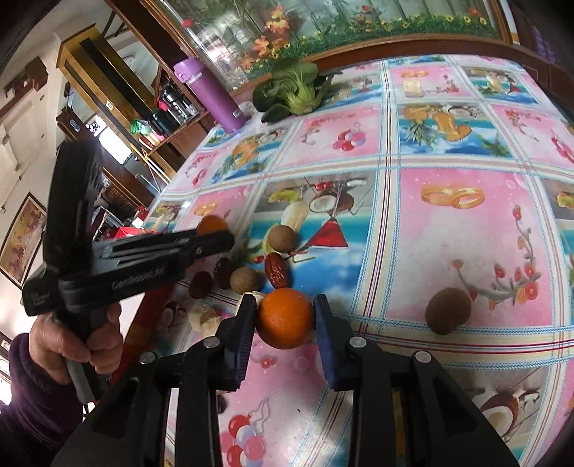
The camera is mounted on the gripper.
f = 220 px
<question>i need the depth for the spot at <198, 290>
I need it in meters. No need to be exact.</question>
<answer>0.19 meters.</answer>
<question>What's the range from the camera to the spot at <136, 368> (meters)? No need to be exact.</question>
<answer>0.05 meters.</answer>
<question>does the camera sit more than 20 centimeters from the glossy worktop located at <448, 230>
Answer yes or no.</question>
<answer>No.</answer>
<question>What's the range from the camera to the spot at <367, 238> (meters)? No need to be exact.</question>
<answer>0.15 meters.</answer>
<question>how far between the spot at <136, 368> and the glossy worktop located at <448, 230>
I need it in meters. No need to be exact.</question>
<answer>0.18 meters.</answer>
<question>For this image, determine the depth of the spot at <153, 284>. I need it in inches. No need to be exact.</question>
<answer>4 inches.</answer>
